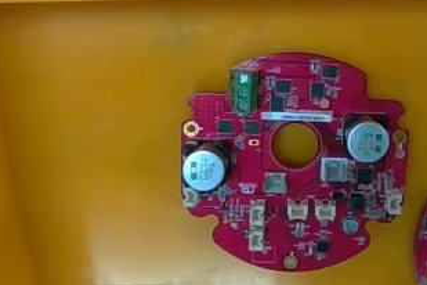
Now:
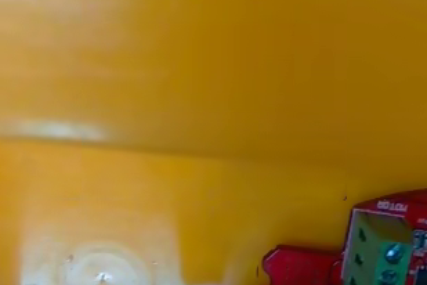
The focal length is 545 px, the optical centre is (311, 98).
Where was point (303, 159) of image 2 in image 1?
[202, 45]
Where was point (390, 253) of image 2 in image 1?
[241, 80]
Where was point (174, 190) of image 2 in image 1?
[140, 69]
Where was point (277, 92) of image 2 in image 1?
[182, 11]
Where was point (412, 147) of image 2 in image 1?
[256, 32]
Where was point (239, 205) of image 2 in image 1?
[174, 74]
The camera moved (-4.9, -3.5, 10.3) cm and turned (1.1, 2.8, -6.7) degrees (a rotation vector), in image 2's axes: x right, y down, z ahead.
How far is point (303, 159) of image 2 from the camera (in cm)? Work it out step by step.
In image 1: (202, 45)
Lens distortion: small
Without the rotation = (202, 45) rotated by (-1.1, -2.8, 6.7) degrees = (181, 41)
Disparity in x = 181 − 303 = -122 px
Pixels from centre = 181 − 311 = -130 px
Depth = (focal length × move right − pixels from centre × move ahead) ÷ disparity = (545 × (-4.9) − (-130) × 10.3) ÷ (-122) = (-2670.5 − (-1339)) ÷ (-122) = -1331.5 ÷ (-122) = 10.9 cm
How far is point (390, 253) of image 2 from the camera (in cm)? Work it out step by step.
In image 1: (241, 80)
Lens distortion: small
Without the rotation = (241, 80) rotated by (-1.1, -2.8, 6.7) degrees = (216, 81)
Disparity in x = 216 − 390 = -174 px
Pixels from centre = 216 − 311 = -95 px
Depth = (focal length × move right − pixels from centre × move ahead) ÷ disparity = (545 × (-4.9) − (-95) × 10.3) ÷ (-174) = (-2670.5 − (-978.5)) ÷ (-174) = -1692 ÷ (-174) = 9.7 cm
